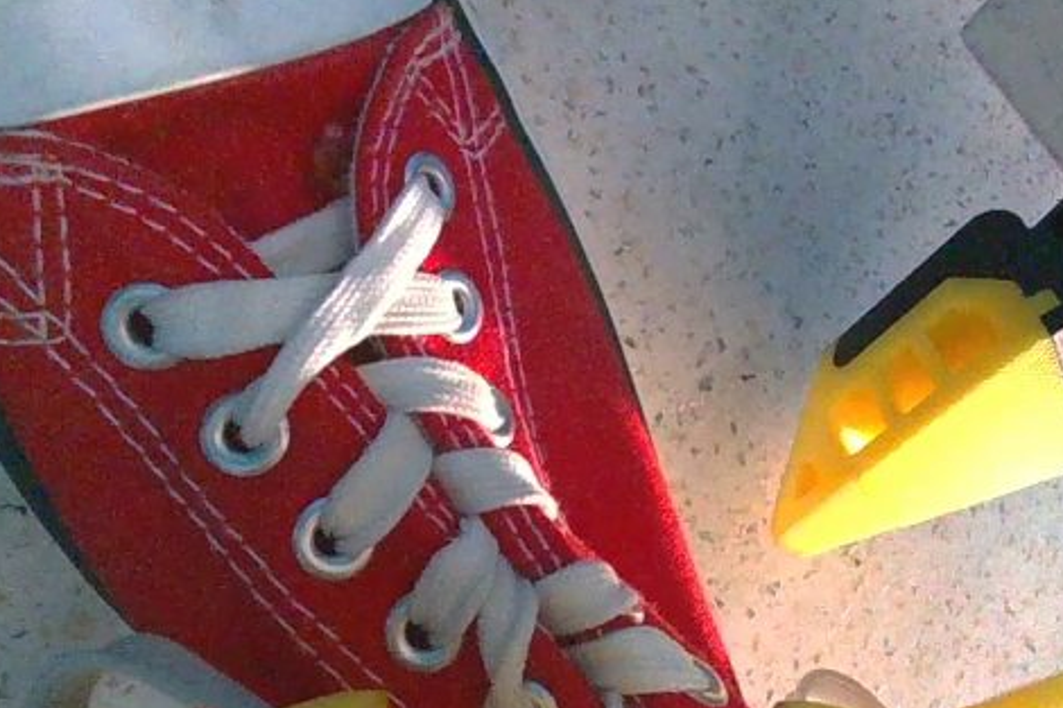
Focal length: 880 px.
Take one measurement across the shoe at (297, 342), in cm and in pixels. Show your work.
True size ≈ 8.3 cm
Edge pixels: (12, 472), (566, 220)
Size in the image = √((566 − 12)² + (472 − 220)²) = 609 px
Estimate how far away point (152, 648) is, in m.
0.104
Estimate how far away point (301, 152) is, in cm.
11.0
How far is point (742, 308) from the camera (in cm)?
19.8
